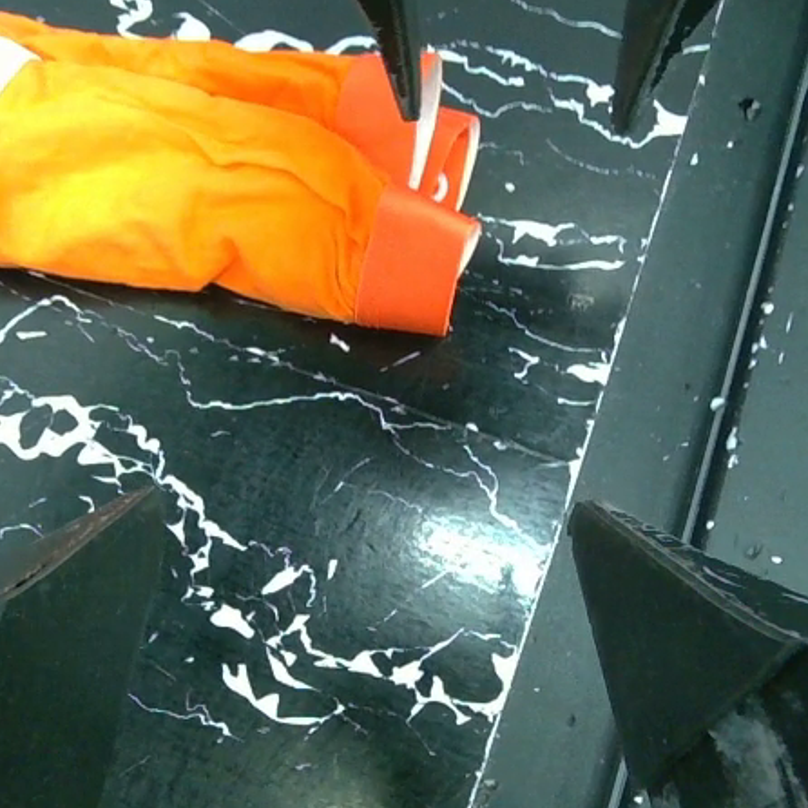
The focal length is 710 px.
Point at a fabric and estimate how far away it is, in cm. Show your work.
Position in the image: (165, 165)
Endpoints: (144, 287), (172, 40)
Size in pixels = sqrt((172 - 144)**2 + (287 - 40)**2) = 249 px
Real size ~ 8.6 cm
Distance = focal length * real size / size in pixels = 710 * 8.6 / 249 = 24.5 cm
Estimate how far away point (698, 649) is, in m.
0.09
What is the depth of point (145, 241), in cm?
23.6
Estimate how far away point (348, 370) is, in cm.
24.4
